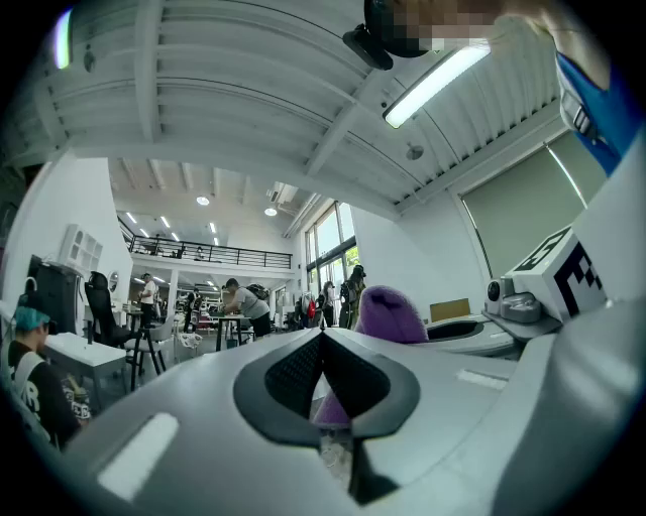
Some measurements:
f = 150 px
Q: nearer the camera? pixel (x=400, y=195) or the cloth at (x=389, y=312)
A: the cloth at (x=389, y=312)
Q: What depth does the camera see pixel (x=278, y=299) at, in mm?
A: 7163 mm
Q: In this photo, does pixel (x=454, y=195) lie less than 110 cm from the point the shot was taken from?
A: no
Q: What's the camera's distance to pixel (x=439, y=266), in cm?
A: 207.2 cm
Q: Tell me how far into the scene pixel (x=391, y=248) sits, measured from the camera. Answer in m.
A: 2.916 m
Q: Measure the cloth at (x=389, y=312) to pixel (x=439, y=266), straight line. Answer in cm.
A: 268.3 cm
